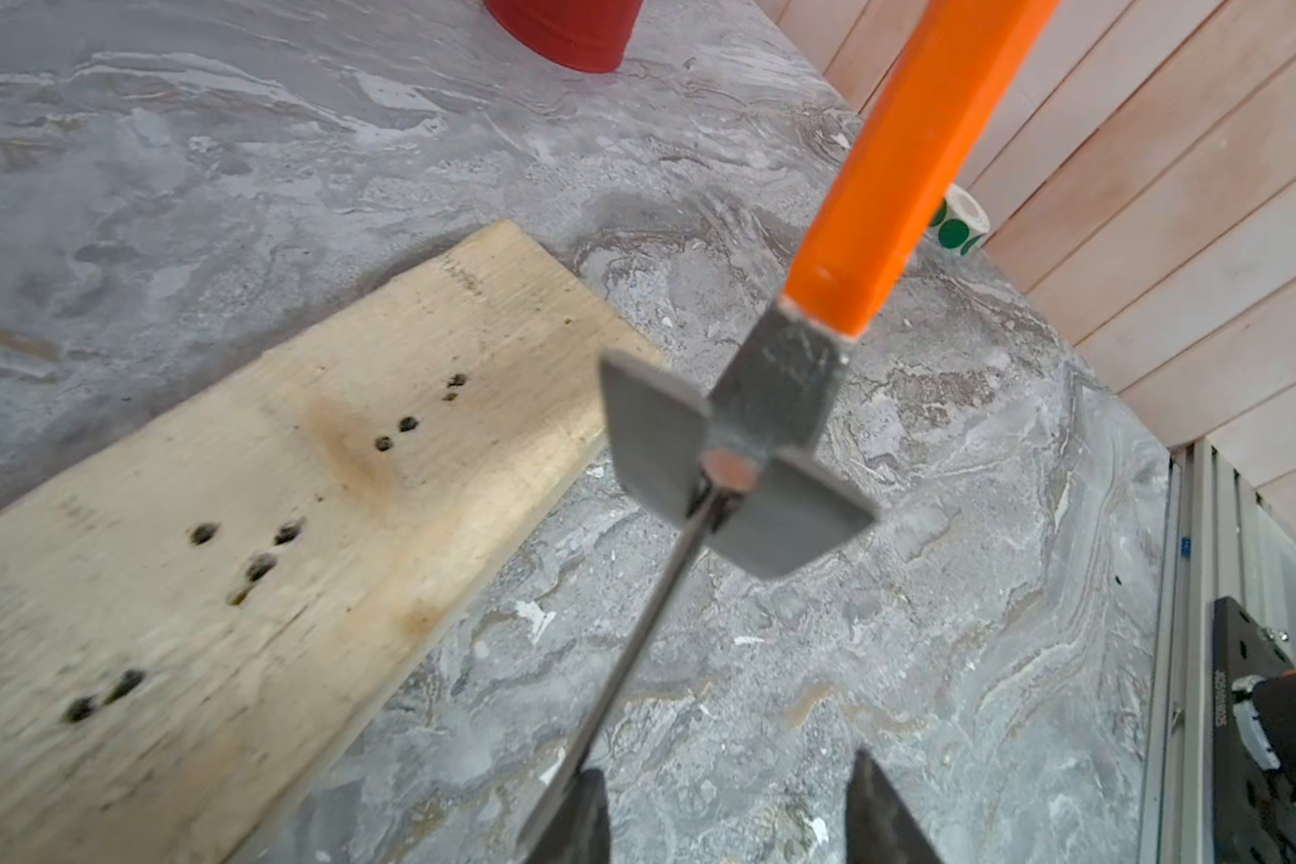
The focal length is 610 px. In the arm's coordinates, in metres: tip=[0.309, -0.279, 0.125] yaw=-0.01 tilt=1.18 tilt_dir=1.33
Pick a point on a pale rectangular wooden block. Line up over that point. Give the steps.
Pale rectangular wooden block: at (72, 826)
Spot straight below the gripper: (544, 854)
Error right in the picture: about -0.095 m
Error up in the picture: about -0.002 m
Picture right, in the arm's axes = (cos(yaw), sin(yaw)) = (cos(-0.01), sin(-0.01)) = (1.000, -0.010)
Picture up, in the arm's axes = (-sin(yaw), cos(yaw)) = (0.010, 1.000)
Move = error right * picture right + error up * picture up = -0.095 * (1.000, -0.010) + (-0.002) * (0.010, 1.000) = (-0.095, -0.001) m
Target = tip + move = (0.309, -0.279) + (-0.095, -0.001) = (0.214, -0.280) m
Length of the move = sqrt((-0.095)^2 + (-0.001)^2) = 0.095 m
Lined up already (within 0.02 m)? 0.095 >= 0.02, so no
